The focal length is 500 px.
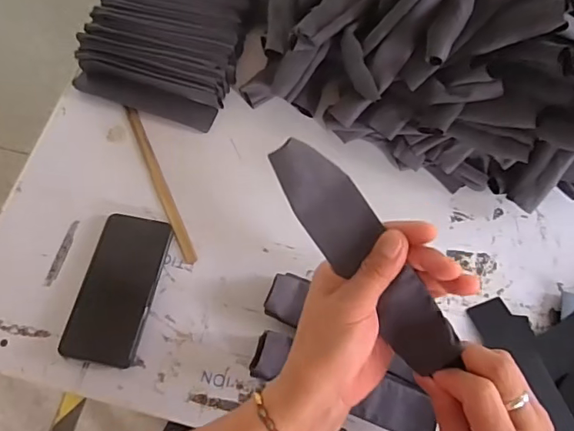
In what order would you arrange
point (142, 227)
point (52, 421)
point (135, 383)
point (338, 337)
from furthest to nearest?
point (52, 421) → point (142, 227) → point (135, 383) → point (338, 337)

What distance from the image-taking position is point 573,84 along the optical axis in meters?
0.49

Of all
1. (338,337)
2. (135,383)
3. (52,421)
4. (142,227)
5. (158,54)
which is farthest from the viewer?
(52,421)

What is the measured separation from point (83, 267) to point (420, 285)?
39.8 centimetres

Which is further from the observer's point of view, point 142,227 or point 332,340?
point 142,227

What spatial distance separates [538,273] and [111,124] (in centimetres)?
55.8

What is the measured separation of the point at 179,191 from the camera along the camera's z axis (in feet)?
1.99

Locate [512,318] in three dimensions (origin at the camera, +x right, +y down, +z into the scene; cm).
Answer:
(25.5, 11.6, 56.3)

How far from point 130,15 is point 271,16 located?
188mm

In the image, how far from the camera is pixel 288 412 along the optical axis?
1.059ft

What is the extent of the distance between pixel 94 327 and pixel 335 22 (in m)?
0.44

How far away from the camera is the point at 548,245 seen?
0.60 metres

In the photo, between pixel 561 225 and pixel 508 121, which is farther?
pixel 561 225

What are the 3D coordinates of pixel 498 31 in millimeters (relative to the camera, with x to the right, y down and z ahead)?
(218, -189, 511)

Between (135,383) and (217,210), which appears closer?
(135,383)

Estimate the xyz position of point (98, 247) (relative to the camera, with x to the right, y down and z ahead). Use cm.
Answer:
(-21.6, 3.7, 57.1)

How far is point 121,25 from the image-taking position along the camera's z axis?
64.6 centimetres

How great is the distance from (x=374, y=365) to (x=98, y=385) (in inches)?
12.69

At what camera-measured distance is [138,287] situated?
54.4 centimetres

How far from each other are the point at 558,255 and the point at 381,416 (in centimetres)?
29.7

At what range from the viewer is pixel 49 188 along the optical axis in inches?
23.55

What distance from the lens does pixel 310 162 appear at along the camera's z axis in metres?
0.32

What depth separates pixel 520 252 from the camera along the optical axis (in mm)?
598
